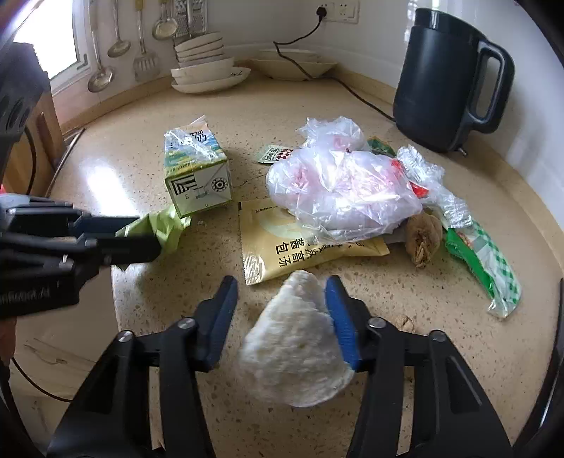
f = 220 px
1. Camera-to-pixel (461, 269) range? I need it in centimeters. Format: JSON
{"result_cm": 14.3}
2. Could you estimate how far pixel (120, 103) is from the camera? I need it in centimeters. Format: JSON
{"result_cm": 43.4}
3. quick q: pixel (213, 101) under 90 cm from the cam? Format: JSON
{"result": true}
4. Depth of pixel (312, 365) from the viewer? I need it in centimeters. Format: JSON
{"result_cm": 8.5}
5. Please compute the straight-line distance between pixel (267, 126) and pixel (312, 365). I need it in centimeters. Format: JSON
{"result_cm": 28.8}
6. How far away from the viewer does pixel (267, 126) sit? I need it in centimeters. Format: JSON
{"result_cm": 28.4}
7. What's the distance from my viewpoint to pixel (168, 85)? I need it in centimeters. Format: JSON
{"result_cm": 48.3}
